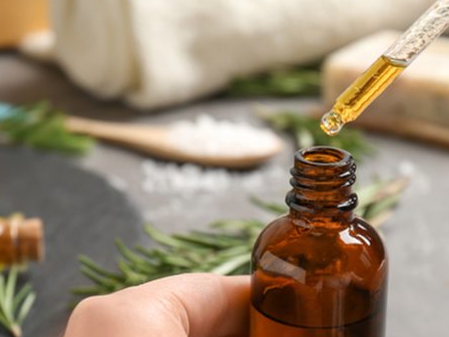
(1) Depth reading at the small glass bottle at pixel 319,291?
[A] 282 mm
[B] 179 mm
[C] 442 mm
Solution: [C] 442 mm
(2) The wooden spoon and the rosemary sprig at pixel 211,245: which one is nearer to the camera?
[A] the rosemary sprig
[B] the wooden spoon
Solution: [A] the rosemary sprig
